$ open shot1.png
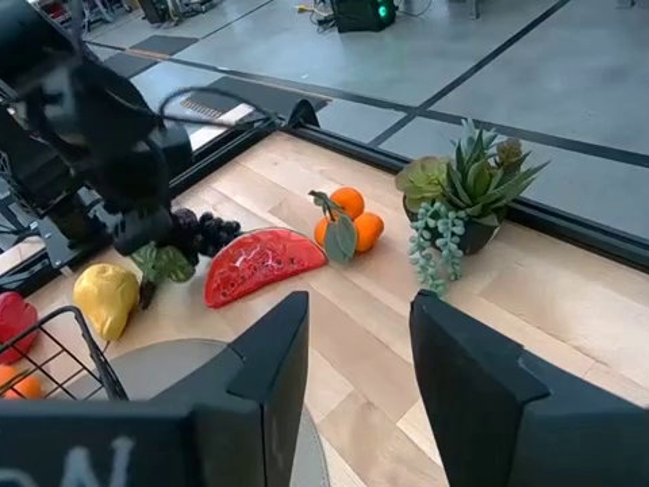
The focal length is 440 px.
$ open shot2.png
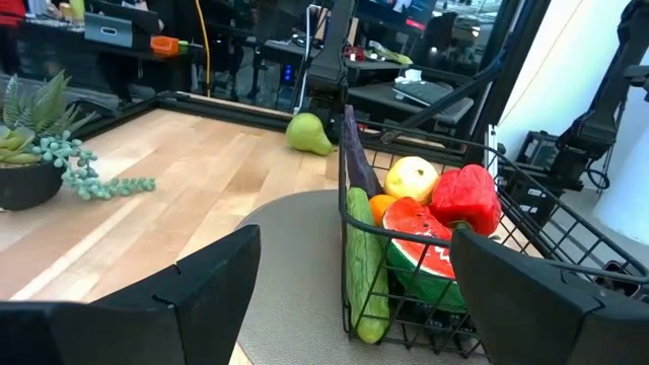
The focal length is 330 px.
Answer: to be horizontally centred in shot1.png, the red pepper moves right.
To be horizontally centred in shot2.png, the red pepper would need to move left.
